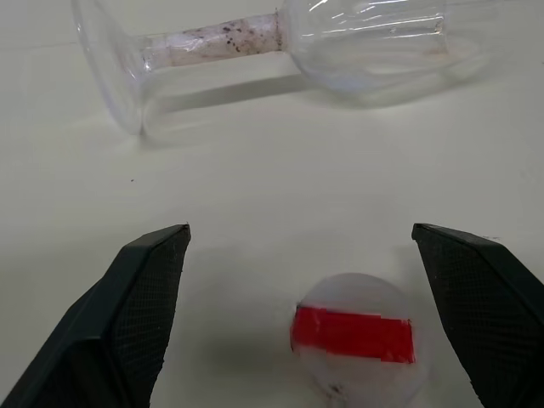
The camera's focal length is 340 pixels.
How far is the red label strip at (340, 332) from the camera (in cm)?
8.8
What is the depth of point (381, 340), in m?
0.086
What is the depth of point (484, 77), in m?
0.174
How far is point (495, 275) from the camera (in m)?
0.067
